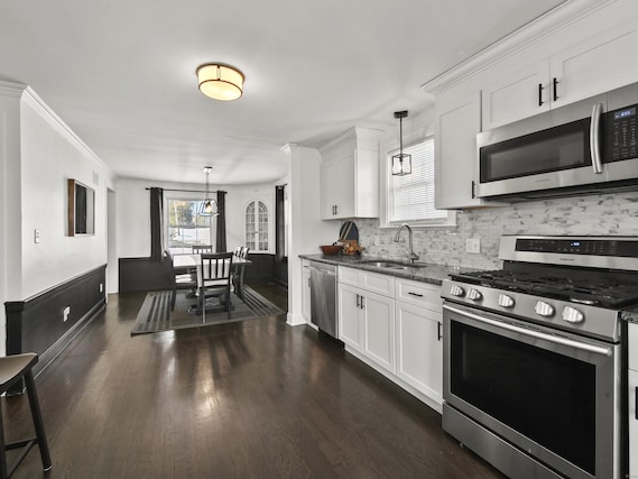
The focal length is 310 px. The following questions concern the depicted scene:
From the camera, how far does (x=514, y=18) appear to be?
1.78 metres

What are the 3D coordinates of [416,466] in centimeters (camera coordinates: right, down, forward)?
(52, 121, 167)

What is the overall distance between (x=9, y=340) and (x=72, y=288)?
4.16 feet

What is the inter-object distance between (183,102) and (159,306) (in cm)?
360

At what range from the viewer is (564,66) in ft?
5.69

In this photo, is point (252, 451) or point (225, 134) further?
point (225, 134)

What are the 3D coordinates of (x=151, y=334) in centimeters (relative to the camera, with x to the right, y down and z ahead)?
(-205, 117, 369)

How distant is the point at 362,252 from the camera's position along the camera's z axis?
13.0 ft

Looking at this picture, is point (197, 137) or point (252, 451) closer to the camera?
point (252, 451)

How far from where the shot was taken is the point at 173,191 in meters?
6.90

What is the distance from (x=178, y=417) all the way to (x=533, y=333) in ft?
7.07

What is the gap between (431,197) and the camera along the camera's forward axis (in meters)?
3.02

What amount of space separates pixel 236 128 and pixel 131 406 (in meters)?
2.82

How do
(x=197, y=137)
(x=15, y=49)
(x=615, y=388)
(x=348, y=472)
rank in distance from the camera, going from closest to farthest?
(x=615, y=388) → (x=348, y=472) → (x=15, y=49) → (x=197, y=137)

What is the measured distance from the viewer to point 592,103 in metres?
1.59

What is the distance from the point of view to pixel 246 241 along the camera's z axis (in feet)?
25.3

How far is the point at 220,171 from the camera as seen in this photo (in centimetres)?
579

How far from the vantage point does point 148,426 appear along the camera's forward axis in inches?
76.3

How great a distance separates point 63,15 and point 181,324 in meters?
3.43

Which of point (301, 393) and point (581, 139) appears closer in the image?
point (581, 139)

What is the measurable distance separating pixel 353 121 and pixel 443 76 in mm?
1130

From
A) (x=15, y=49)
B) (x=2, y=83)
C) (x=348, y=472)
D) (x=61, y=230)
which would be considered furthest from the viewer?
(x=61, y=230)

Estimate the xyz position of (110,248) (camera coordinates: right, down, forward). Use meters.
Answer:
(-4.27, 0.18, 6.13)
